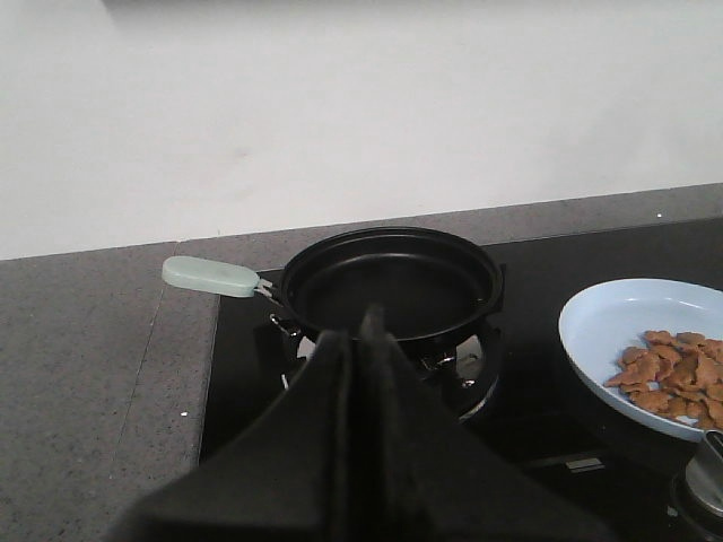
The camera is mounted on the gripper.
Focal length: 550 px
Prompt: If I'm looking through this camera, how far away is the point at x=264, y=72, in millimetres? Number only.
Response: 598

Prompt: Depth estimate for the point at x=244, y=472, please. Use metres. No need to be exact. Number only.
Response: 0.06

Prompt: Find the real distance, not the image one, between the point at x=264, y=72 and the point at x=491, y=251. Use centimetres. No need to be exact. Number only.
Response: 31

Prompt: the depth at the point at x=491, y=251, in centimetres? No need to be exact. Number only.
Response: 62

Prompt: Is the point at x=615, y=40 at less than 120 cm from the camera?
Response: yes

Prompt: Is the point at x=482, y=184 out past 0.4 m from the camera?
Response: yes

